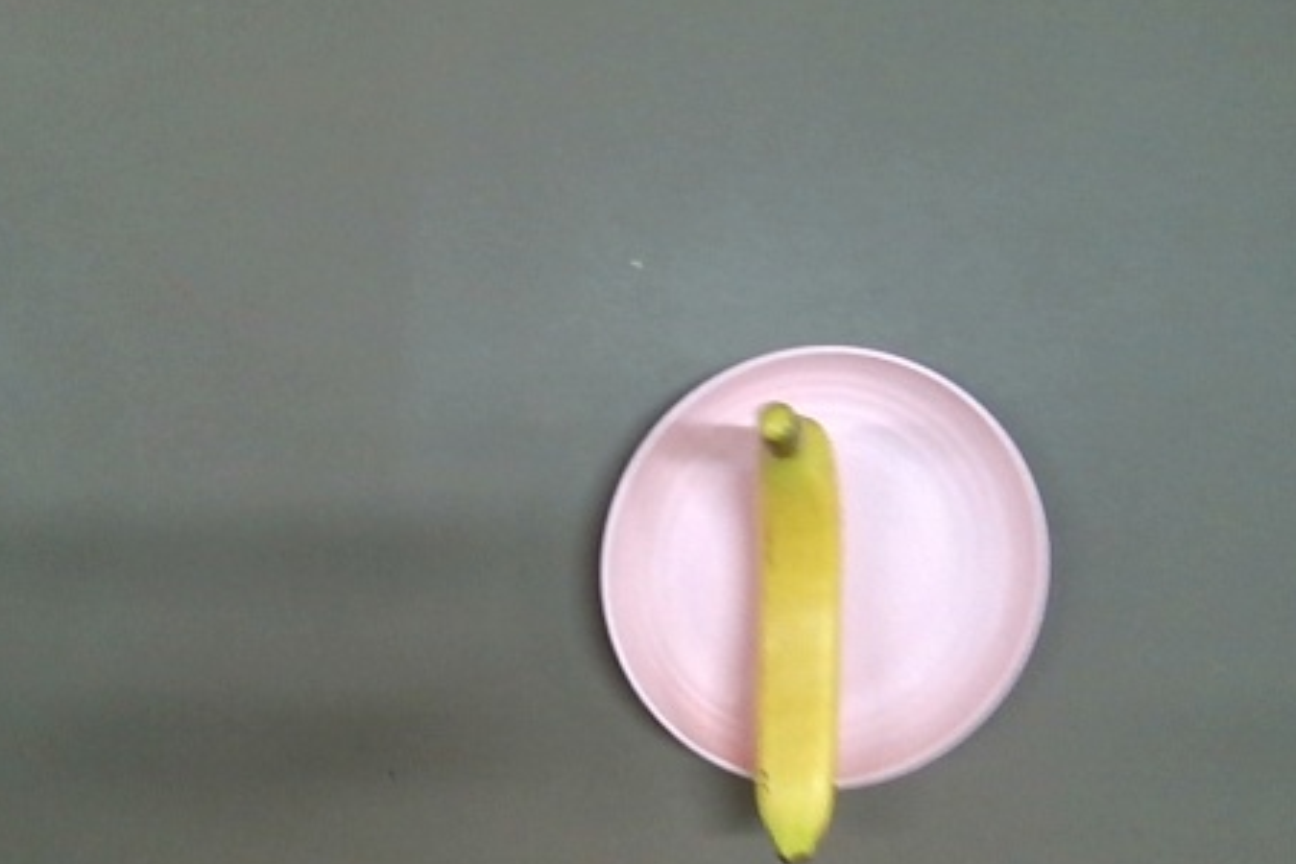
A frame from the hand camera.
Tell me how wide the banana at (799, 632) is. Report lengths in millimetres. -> about 37 millimetres
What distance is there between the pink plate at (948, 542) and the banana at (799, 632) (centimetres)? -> about 8.1 centimetres
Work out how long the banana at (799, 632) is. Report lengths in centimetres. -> about 20.1 centimetres
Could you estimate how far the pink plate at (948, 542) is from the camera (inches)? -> about 19.9 inches
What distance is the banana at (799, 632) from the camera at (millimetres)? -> about 498 millimetres
